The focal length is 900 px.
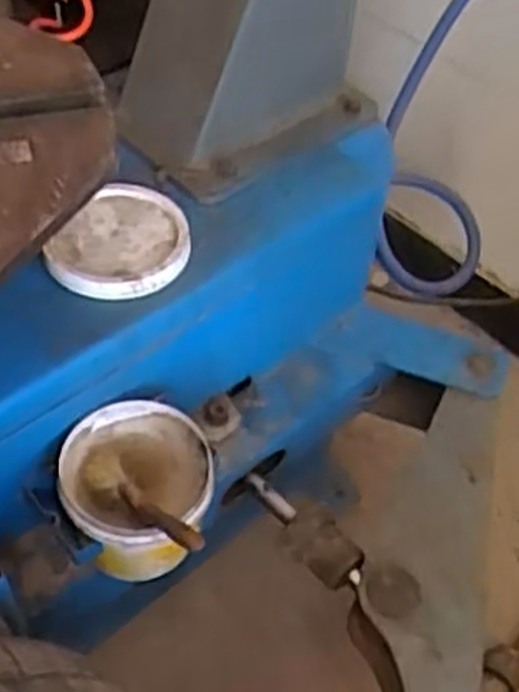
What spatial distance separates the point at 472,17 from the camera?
1.035m

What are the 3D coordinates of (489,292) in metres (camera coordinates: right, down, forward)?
(0.321, -0.074, 1.247)

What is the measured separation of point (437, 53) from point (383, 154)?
0.767 feet

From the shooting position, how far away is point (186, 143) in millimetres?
871

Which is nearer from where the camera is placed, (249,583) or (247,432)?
(247,432)

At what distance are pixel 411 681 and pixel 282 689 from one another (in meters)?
0.340

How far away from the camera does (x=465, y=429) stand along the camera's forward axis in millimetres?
911

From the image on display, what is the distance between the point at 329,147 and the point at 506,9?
0.302 metres

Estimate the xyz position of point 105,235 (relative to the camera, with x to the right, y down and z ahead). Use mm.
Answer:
(-132, -95, 780)

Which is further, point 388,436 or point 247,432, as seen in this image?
point 388,436

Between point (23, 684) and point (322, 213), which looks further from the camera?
point (322, 213)

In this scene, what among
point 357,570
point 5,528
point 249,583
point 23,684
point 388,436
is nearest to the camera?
point 23,684

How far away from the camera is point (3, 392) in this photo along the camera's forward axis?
67.7 centimetres

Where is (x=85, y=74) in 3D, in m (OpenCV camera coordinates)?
(-0.120, -0.188, 0.629)

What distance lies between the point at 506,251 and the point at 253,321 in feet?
1.822

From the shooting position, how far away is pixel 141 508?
0.703 meters

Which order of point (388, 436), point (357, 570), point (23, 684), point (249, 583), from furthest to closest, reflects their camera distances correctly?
point (388, 436) > point (249, 583) > point (357, 570) > point (23, 684)

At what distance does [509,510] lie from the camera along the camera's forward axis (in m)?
1.247

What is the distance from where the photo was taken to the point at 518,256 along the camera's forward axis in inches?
49.77

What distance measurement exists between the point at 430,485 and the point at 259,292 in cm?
25.3

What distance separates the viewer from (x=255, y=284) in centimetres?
83.0

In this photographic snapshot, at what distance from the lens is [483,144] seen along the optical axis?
1139mm

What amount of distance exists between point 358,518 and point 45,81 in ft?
2.592
